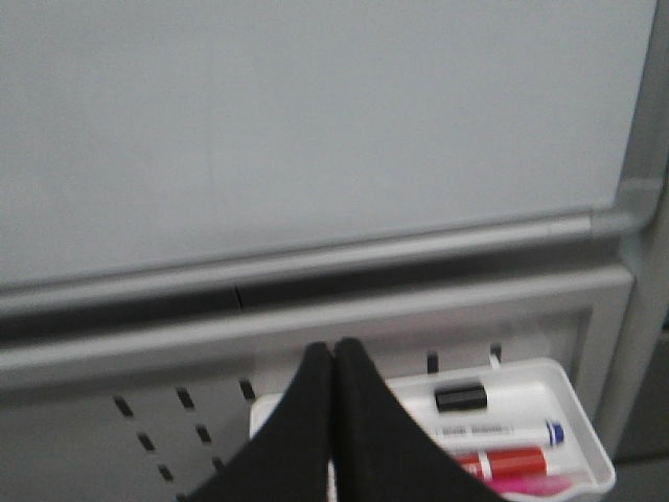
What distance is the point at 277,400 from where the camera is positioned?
1.200 ft

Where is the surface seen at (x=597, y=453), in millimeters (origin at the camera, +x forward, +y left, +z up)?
(314, -157, -130)

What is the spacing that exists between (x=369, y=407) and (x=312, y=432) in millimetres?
12

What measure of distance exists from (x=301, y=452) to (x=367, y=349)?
0.278 metres

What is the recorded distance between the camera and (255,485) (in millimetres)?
64

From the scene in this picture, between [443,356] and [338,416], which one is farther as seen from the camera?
[443,356]

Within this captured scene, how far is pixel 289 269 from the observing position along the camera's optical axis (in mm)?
317

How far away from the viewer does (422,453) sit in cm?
7.2

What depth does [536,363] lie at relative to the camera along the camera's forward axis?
1.183 feet

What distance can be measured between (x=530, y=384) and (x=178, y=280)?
25.4 cm

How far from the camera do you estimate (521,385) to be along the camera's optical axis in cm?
36.8

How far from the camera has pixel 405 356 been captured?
13.84 inches

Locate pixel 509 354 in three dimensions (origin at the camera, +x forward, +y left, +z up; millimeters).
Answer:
(360, -119, -80)

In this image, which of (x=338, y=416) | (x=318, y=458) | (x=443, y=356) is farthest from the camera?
(x=443, y=356)

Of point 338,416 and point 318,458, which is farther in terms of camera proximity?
point 338,416

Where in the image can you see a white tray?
(564, 419)

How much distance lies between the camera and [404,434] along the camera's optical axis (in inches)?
3.03
